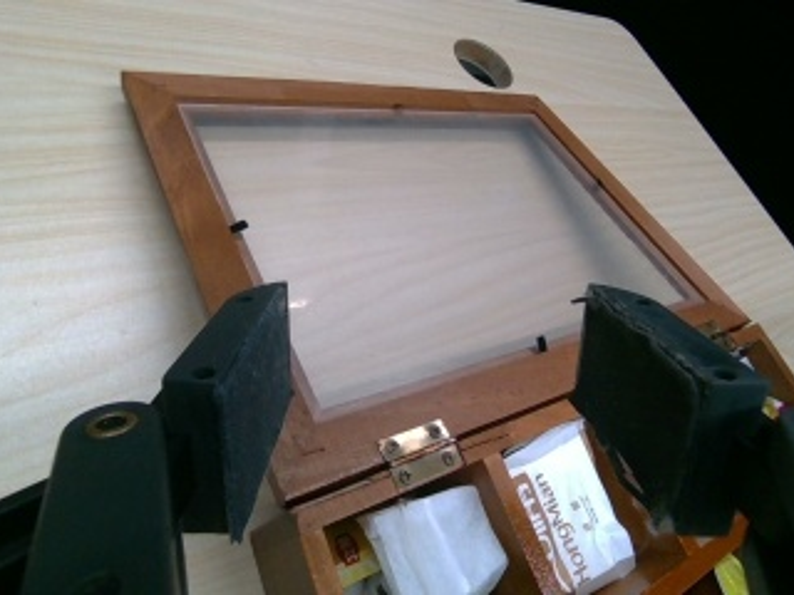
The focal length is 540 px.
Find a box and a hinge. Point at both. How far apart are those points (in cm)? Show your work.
Box: at (425, 204), depth ≈ 28.7 cm
Hinge: at (420, 452), depth ≈ 15.8 cm
Difference in the image plane ≈ 9.6 cm
Depth difference = 28.7 − 15.8 = 12.9 cm
Straight-line distance = √(difference in the image plane² + depth difference²) = √(9.6² + 12.9²) = 16.1 cm
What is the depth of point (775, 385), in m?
0.261
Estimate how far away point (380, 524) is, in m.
0.147
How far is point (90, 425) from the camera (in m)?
0.067
